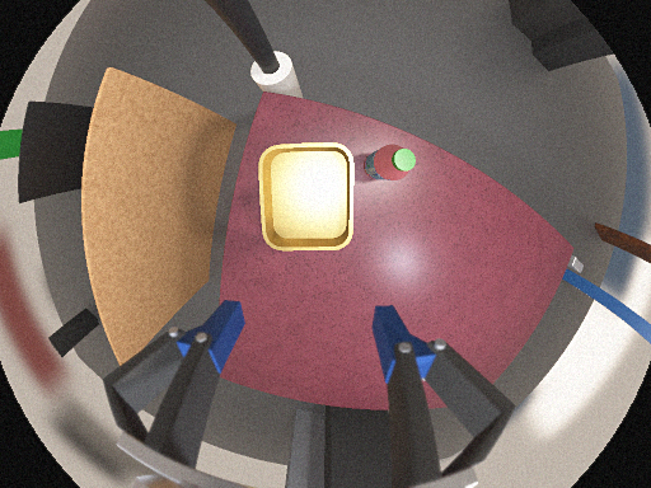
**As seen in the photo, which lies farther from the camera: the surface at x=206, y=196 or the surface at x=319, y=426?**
The surface at x=319, y=426

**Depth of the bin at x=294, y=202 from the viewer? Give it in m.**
0.437 m

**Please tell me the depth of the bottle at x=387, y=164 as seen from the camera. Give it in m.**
0.284 m

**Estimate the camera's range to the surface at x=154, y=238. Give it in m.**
0.592 m

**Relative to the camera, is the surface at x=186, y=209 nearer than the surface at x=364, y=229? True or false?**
False

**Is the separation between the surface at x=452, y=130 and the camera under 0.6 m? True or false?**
False

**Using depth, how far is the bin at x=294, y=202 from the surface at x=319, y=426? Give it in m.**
2.013 m

